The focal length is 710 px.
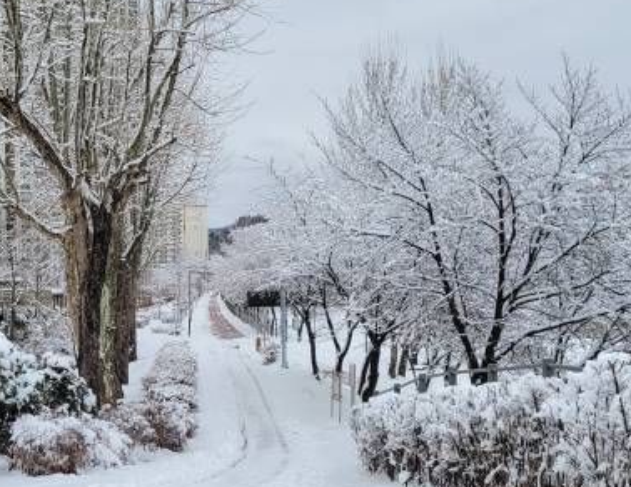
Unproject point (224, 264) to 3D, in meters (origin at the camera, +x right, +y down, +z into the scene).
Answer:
(-9.31, 2.13, 70.58)

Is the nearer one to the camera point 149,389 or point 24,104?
point 24,104

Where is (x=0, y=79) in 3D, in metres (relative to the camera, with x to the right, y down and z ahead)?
(-5.73, -3.00, 12.34)

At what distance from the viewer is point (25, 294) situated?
93.1 ft

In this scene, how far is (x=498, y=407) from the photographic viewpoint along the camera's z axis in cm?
695

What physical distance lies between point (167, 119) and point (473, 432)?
1044cm

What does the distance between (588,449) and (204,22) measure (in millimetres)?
10776

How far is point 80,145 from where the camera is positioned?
484 inches

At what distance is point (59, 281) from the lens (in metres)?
32.0

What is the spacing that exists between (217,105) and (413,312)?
6.68 meters

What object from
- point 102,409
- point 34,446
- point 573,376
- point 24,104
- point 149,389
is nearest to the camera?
point 573,376

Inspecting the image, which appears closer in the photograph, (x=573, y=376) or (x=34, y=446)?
(x=573, y=376)

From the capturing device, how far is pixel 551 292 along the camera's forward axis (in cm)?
1242

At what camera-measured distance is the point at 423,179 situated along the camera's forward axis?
1299 cm

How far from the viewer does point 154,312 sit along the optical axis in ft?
236

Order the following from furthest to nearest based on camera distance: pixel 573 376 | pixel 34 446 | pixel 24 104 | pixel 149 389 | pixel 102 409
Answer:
pixel 149 389
pixel 24 104
pixel 102 409
pixel 34 446
pixel 573 376

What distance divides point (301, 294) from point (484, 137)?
19303 mm

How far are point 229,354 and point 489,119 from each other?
27627 millimetres

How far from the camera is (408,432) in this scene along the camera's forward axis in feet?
30.1

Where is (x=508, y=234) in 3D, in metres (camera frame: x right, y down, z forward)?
(3.19, -0.13, 12.68)

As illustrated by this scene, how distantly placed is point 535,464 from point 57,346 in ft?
61.8

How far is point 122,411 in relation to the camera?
12336 millimetres

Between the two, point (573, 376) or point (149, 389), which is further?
point (149, 389)
